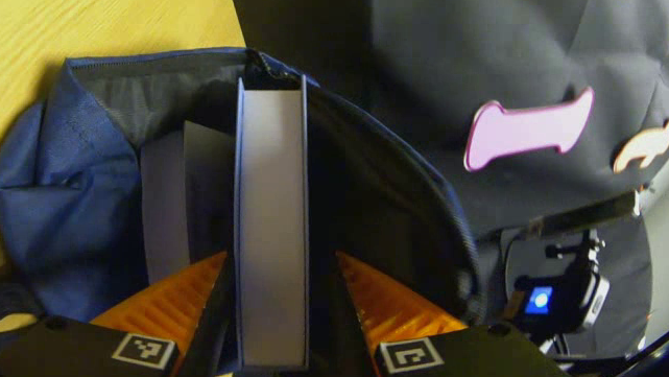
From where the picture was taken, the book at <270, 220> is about 139 mm away.
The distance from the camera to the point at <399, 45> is 400 mm.
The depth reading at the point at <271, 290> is 135 mm.
